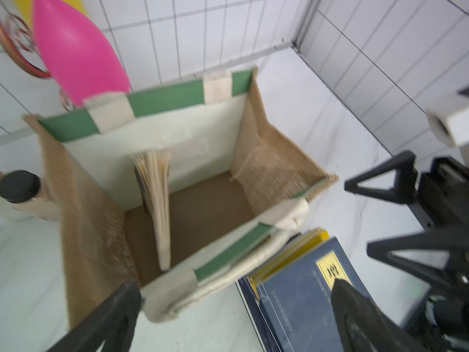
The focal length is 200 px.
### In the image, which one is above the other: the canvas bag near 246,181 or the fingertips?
In the image, the canvas bag near 246,181 is above the fingertips.

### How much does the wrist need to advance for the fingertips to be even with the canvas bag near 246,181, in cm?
26.7 cm more.

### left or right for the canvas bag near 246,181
I'd say right.

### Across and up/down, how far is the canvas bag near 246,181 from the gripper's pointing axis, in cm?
Go 2.8 cm to the right and 8.8 cm down.

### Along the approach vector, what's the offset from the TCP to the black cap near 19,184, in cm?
18.2 cm from the fingertips.

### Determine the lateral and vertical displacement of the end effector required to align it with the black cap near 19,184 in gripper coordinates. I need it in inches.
To center the black cap near 19,184 on the tool axis, the gripper moves 11.8 in to the left and 1.8 in down.

